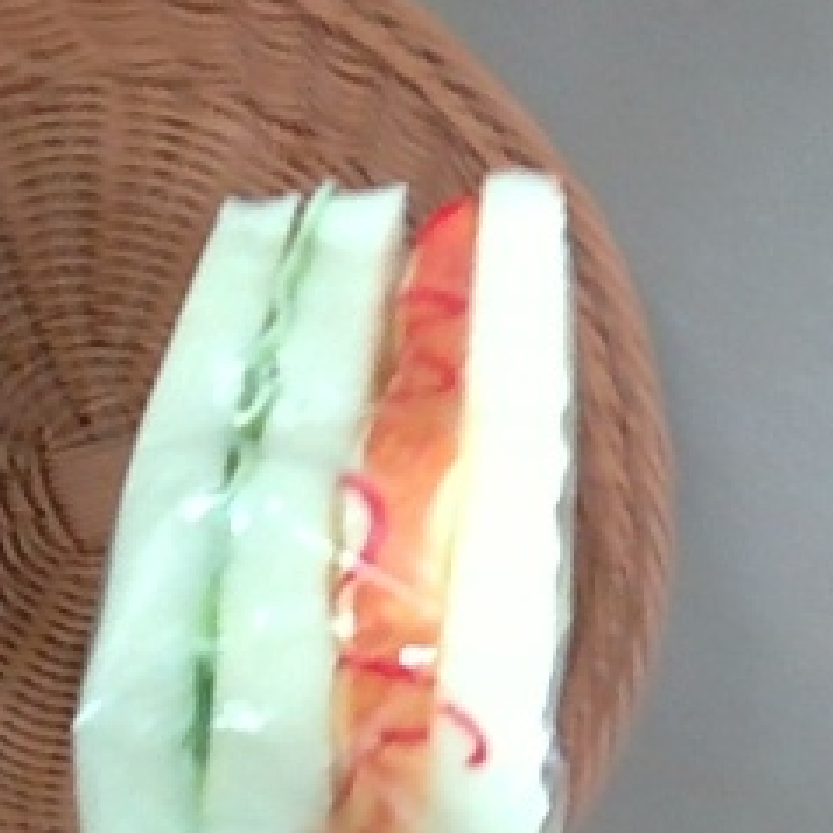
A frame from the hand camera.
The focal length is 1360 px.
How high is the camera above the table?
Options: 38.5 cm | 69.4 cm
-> 38.5 cm
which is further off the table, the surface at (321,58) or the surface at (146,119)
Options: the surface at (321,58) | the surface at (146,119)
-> the surface at (321,58)
